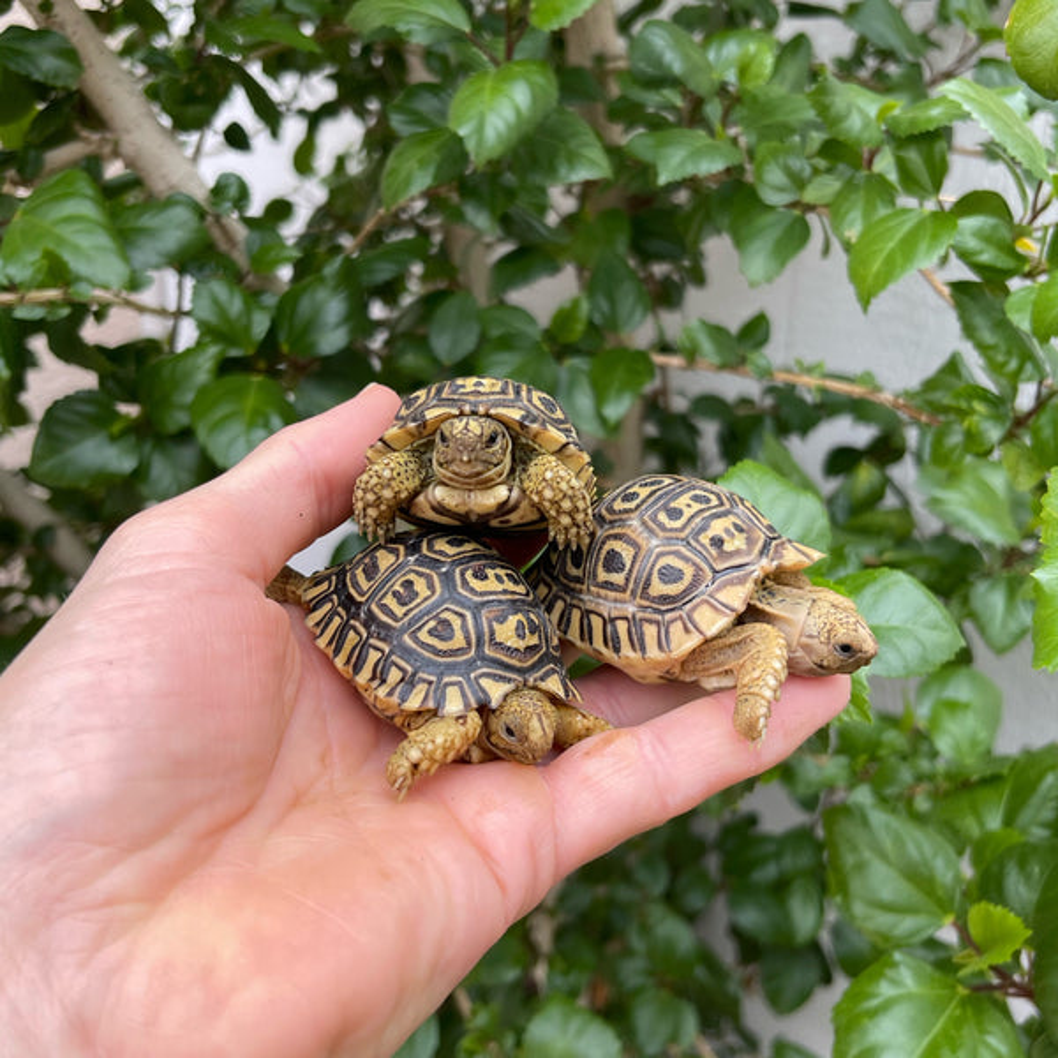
Query: Is the spot at (346, 861) more distant from the camera than 8 in?
Result: Yes
Query: Is the spot at (850, 746) further back in the scene than the spot at (1025, 879)?
Result: Yes
Query: How far off is the tortoise shell at (660, 570) from whoever took this picture in inches? Digits only.
Result: 11.5
Query: Is the gap between the camera and the spot at (448, 29) smaller than 5.8 in?
Result: No
